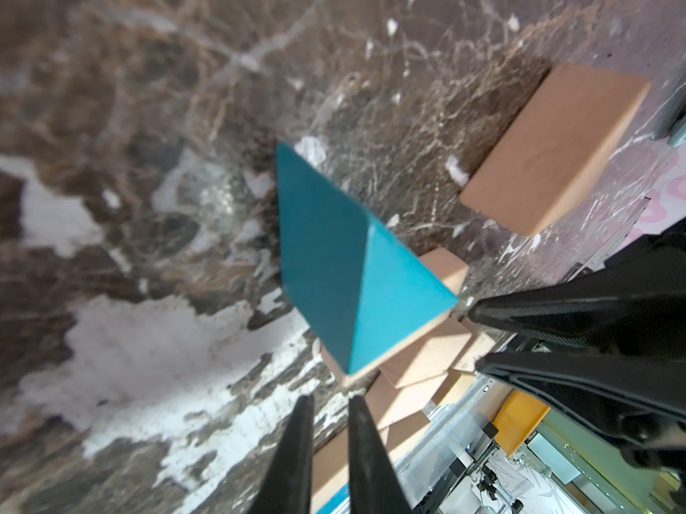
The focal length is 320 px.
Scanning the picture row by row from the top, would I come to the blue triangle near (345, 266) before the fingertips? Yep
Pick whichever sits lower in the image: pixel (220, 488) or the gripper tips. Pixel (220, 488)
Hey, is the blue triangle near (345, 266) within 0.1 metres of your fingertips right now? Yep
